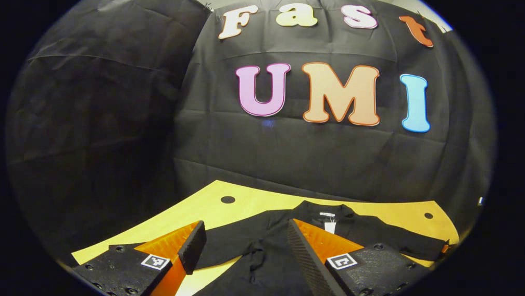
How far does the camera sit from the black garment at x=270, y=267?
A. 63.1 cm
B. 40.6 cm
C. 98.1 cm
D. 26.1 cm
D
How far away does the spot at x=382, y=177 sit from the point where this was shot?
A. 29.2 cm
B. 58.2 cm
B
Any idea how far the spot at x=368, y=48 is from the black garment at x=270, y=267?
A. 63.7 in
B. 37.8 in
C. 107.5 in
B
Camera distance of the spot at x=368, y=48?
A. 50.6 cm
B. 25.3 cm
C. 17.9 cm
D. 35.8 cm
A
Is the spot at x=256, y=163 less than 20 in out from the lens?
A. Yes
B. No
B
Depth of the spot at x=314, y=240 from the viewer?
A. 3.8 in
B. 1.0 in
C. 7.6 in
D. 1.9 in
A
